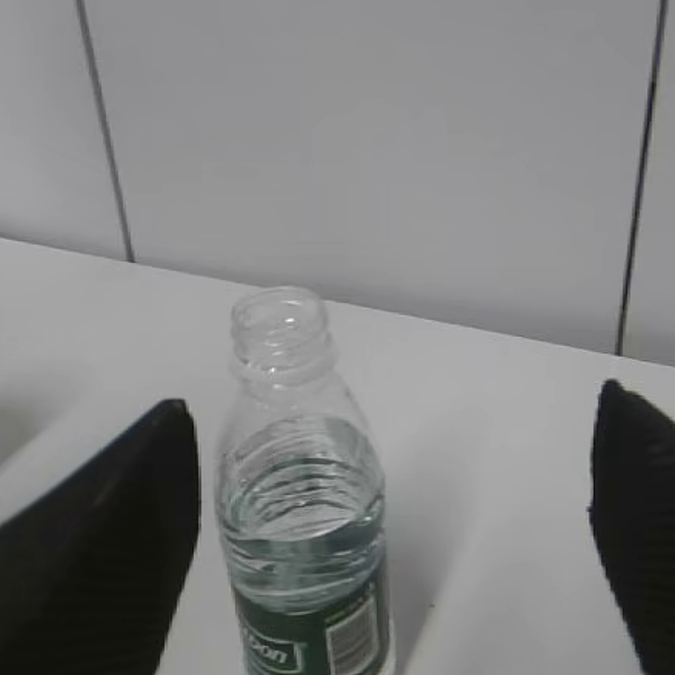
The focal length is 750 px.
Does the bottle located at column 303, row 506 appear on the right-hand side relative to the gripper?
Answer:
No.
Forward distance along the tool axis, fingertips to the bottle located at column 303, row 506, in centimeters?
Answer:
The bottle located at column 303, row 506: 10.2 centimeters.
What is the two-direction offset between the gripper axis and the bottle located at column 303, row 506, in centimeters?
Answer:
The gripper should go 2.9 centimeters left and 10.3 centimeters down.
